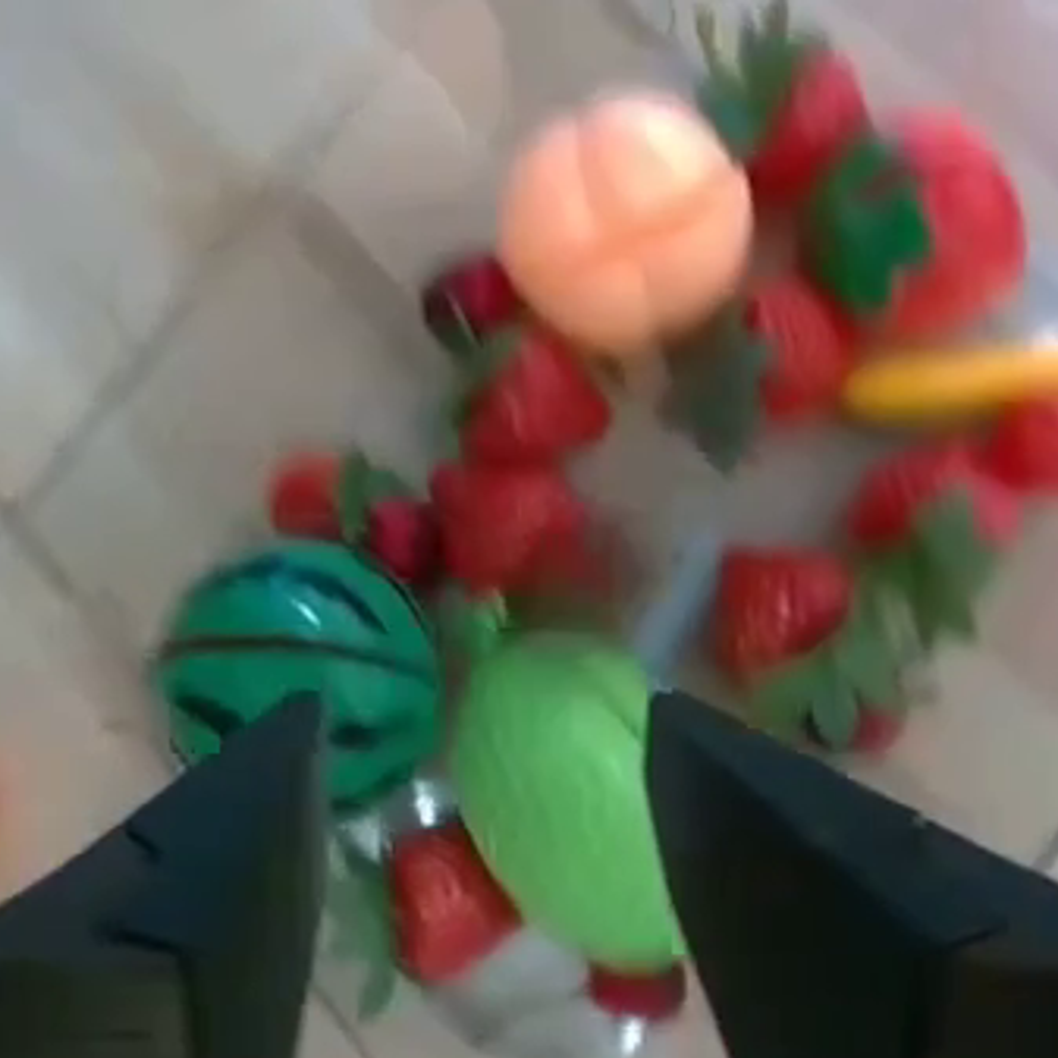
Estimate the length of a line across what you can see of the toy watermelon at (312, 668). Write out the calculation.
Actual size: about 5.8 cm
Opposite edges: (173, 620), (440, 713)
Size in the image = sqrt((440 - 173)^2 + (713 - 620)^2) = 283 px
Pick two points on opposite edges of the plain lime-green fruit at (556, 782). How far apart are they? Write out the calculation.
Actual size: about 6.3 cm
Opposite edges: (537, 634), (578, 945)
Size in the image = sqrt((578 - 537)^2 + (945 - 634)^2) = 314 px
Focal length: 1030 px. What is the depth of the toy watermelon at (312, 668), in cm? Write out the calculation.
Depth = focal length * actual size / size in the image = 1030 * 5.8 / 283 = 21.1 cm
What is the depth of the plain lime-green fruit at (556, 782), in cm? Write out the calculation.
Depth = focal length * actual size / size in the image = 1030 * 6.3 / 314 = 20.7 cm
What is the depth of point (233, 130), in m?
0.281
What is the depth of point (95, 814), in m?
0.264
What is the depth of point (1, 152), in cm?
29.2
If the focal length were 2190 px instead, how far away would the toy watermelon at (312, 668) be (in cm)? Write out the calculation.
Depth = focal length * actual size / size in the image = 2190 * 5.8 / 283 = 44.9 cm
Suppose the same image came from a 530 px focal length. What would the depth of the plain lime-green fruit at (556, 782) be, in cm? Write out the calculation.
Depth = focal length * actual size / size in the image = 530 * 6.3 / 314 = 10.6 cm
